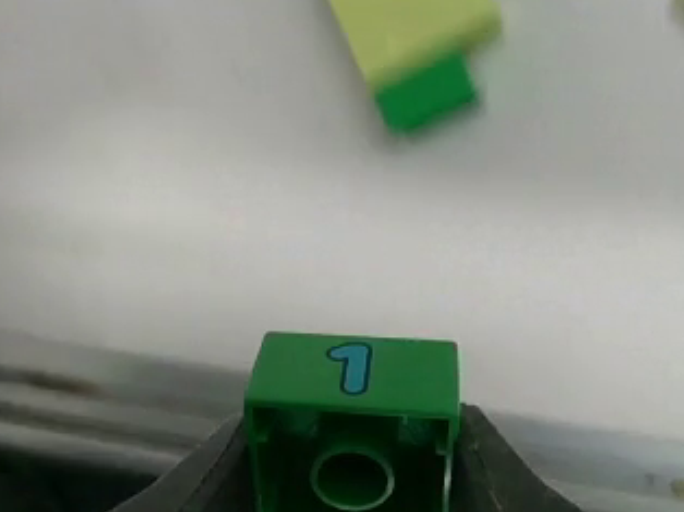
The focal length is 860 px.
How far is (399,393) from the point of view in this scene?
13.3 centimetres

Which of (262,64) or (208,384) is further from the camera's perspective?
(208,384)

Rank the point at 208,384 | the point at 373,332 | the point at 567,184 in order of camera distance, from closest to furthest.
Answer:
the point at 567,184 → the point at 373,332 → the point at 208,384

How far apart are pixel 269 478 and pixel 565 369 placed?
19.8 cm

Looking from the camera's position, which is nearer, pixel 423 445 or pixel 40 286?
pixel 423 445

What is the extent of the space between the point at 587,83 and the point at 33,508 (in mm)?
274

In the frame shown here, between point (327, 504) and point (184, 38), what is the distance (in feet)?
0.793

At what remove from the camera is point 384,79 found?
28.9 centimetres

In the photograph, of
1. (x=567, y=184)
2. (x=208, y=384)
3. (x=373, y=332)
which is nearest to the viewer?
(x=567, y=184)

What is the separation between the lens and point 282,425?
137mm

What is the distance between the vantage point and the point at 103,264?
14.30 inches

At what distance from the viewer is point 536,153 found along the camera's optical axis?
0.307 meters

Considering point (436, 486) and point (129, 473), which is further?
point (129, 473)

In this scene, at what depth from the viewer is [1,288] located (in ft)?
1.246

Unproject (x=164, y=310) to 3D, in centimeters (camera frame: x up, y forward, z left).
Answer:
(-2.3, 35.8, 7.3)

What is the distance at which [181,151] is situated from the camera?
0.347m

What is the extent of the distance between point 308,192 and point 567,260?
0.101 m

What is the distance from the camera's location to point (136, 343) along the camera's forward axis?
36.3cm

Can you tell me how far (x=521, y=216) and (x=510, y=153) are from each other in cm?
2.3

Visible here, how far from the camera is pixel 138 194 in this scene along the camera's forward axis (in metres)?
0.355

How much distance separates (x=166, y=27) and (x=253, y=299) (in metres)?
0.110

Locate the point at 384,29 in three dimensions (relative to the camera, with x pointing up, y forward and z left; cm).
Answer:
(7.4, 28.7, -1.4)

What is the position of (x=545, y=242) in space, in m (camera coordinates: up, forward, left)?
(0.005, 0.309, -0.074)
